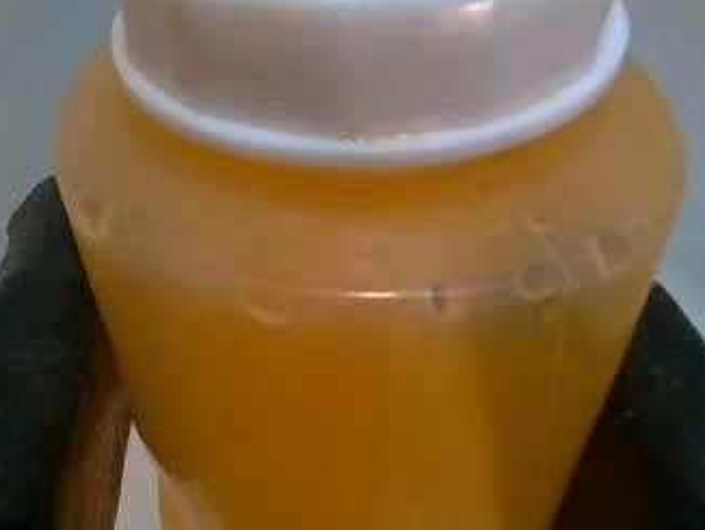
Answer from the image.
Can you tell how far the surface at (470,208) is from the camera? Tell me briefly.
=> Somewhere near 6.2 cm.
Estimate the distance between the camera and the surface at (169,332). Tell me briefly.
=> Looks like 6.1 cm.
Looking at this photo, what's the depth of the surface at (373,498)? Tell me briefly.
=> 6.5 cm.
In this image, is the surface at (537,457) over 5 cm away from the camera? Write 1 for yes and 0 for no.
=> 1
